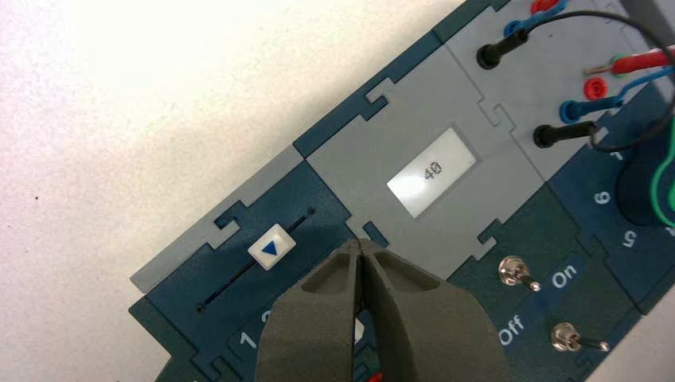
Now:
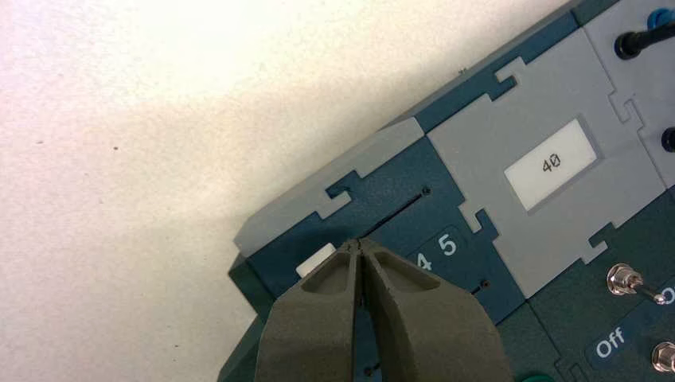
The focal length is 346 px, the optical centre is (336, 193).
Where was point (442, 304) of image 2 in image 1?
on the gripper
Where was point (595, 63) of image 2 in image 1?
[460, 75]
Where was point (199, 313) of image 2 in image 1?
[137, 346]
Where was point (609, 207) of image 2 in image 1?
[492, 205]
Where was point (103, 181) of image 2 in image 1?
[27, 230]
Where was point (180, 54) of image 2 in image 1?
[92, 102]
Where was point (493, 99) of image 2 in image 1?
[366, 120]
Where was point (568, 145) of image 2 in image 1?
[447, 152]
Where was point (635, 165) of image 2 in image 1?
[512, 164]
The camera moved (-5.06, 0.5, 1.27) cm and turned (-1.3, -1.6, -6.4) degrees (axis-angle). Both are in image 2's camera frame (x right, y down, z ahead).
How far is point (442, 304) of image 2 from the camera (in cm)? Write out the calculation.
Same point in image 1: it moves with the camera, so can't triangulate
Depth by eye ≈ 8.2 cm
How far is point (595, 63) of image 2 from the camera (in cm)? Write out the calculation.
Same point in image 1: (460, 75)
Lens distortion: small
Without the rotation = (460, 75) rotated by (1.3, 1.6, 6.4) degrees = (485, 80)
Parallax in x = 485 - 595 = -110 px
Pixels from centre = 485 - 336 = 149 px
Depth = (focal length × move right - pixels from centre × move ahead) / parallax = (346 × (-5.06) - 149 × 1.27) / (-110) = (-1750.76 - 189.23) / (-110) = -1939.99 / (-110) = 17.6 cm
